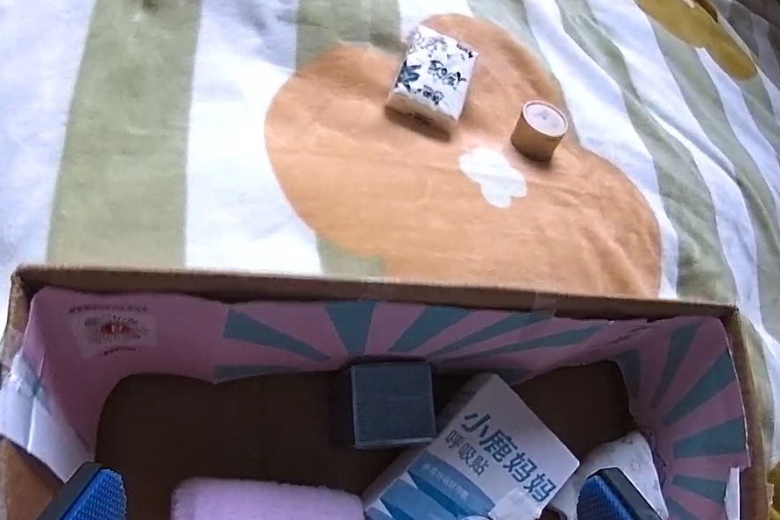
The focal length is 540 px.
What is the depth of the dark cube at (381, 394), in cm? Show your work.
Physical size ≈ 3.6 cm
Edge pixels: (380, 361), (384, 447)
Size in pixels = √((384 − 380)² + (447 − 361)²) = 86 px
Depth = focal length × physical size / size in pixels = 540 × 3.6 / 86 = 22.6 cm
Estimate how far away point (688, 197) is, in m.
0.375
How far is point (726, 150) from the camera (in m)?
0.430
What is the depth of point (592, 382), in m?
0.296
